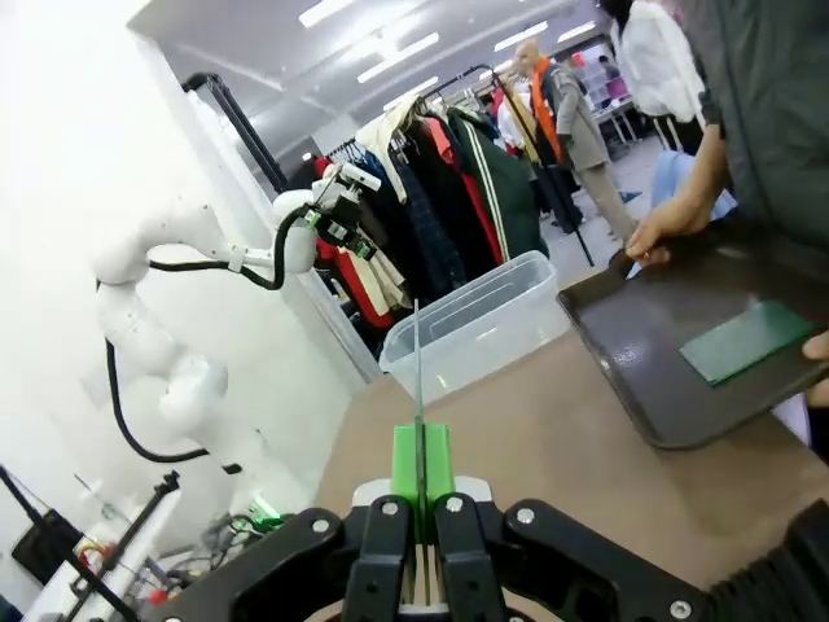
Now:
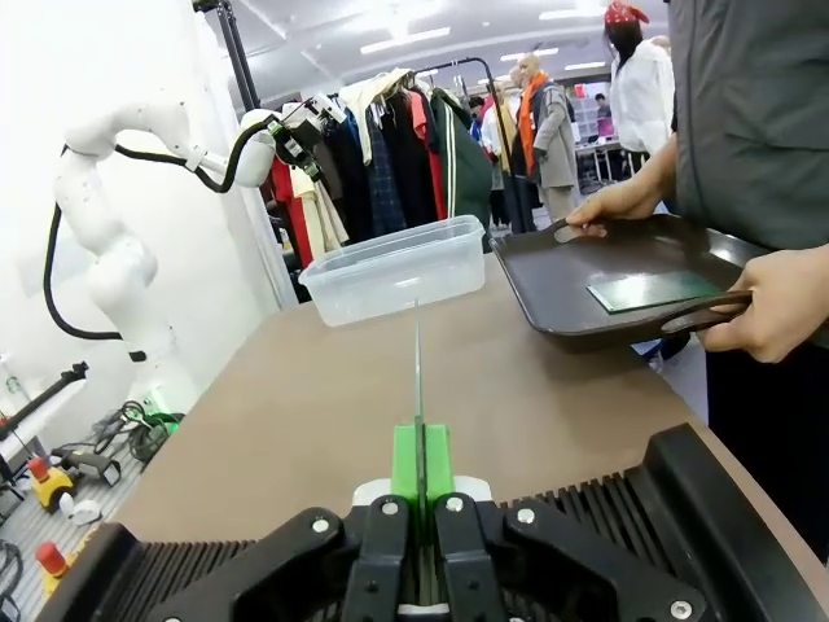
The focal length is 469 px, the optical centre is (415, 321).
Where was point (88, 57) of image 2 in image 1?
[93, 165]
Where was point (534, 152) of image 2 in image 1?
[559, 138]
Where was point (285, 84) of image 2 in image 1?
[295, 132]
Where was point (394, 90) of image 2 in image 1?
[409, 120]
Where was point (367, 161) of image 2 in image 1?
[403, 200]
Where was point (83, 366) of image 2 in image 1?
[174, 475]
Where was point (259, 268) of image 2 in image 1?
[323, 327]
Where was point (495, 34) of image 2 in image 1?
[483, 28]
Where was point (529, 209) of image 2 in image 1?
[568, 194]
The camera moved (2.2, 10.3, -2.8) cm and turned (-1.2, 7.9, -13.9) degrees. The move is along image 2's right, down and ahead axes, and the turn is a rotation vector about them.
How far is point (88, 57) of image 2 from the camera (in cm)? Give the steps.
In image 1: (93, 165)
Lens distortion: too large to triangulate
Estimated depth ≈ 156.4 cm
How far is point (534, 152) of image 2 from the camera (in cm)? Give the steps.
In image 1: (559, 138)
Lens distortion: too large to triangulate
Estimated depth ≈ 323.5 cm
